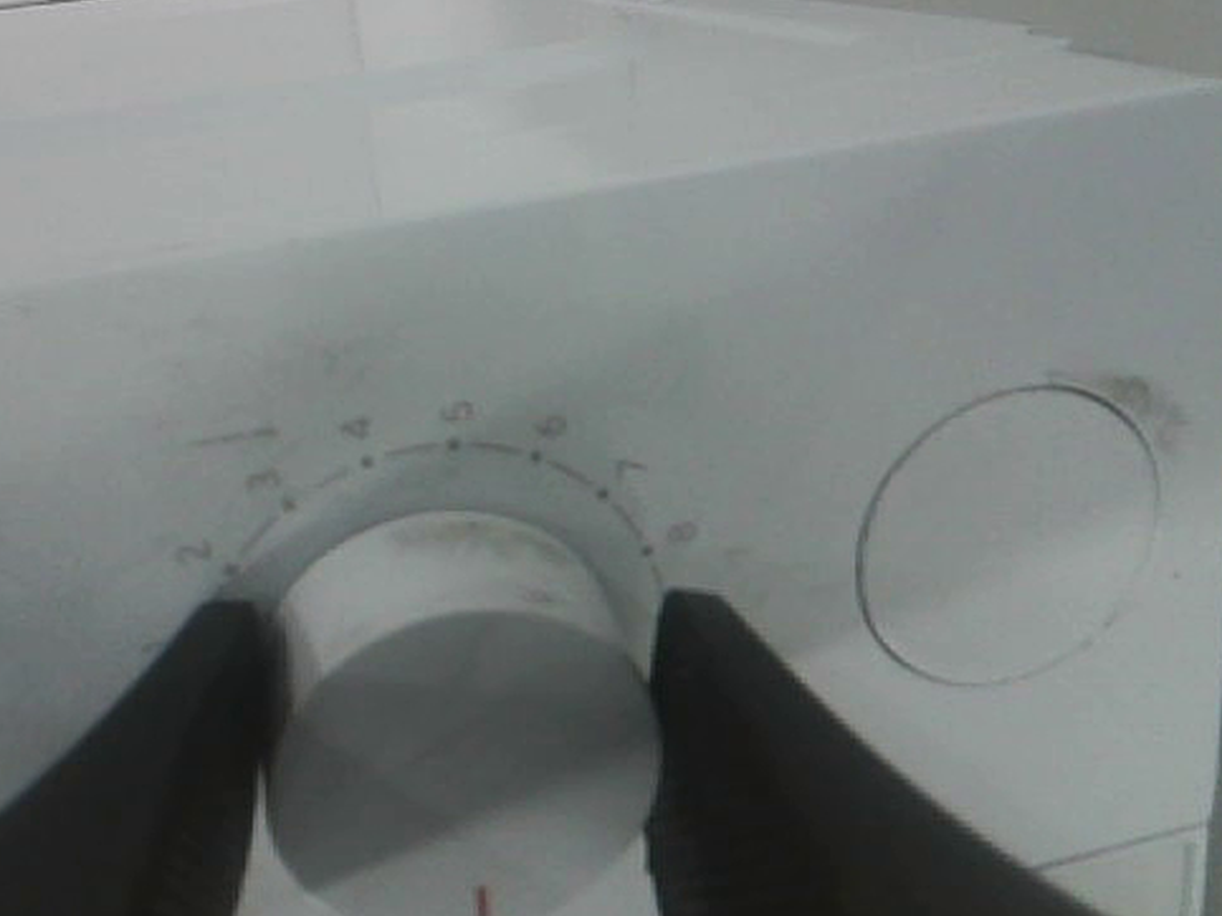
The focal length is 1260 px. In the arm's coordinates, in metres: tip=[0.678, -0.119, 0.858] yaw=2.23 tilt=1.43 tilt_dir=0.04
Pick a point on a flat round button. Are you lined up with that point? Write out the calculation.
Flat round button: at (1003, 532)
Spot straight below the gripper: (448, 699)
Gap right in the picture ≈ -0.002 m
Gap up in the picture ≈ -0.010 m (as if seen from straight overhead; perspective puts the point's pixel above the landing spot)
Picture right, in the arm's axes = (cos(yaw), sin(yaw)) = (cos(2.23), sin(2.23)) = (-0.612, 0.790)
Picture up, in the arm's axes = (-sin(yaw), cos(yaw)) = (-0.790, -0.612)
Move = gap right × picture right + gap up × picture up = -0.002 × (-0.612, 0.790) + (-0.010) × (-0.790, -0.612) = (0.009, 0.005) m
Target = tip + move = (0.678, -0.119) + (0.009, 0.005) = (0.687, -0.114) m
Distance to move = √(0.009² + 0.005²) = 0.010 m
Lined up (within 0.02 m)? 0.010 < 0.02, so yes
